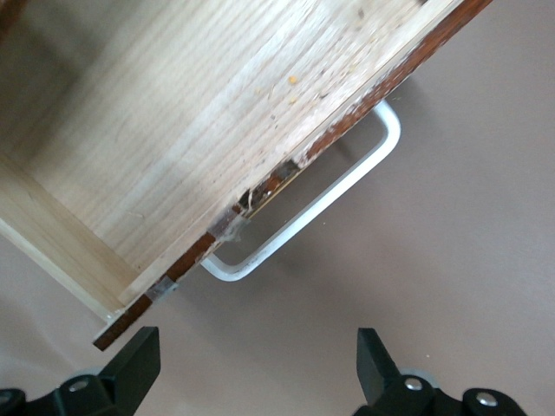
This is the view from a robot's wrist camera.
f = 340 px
Input: Please give the horizontal and the vertical move that line up the jaws with the handle. Roughly is fine.
Output: 3 cm left, then 1 cm up
Input: Along the gripper's pointing direction, would the handle lie beyond a 20 cm advance?
Output: No
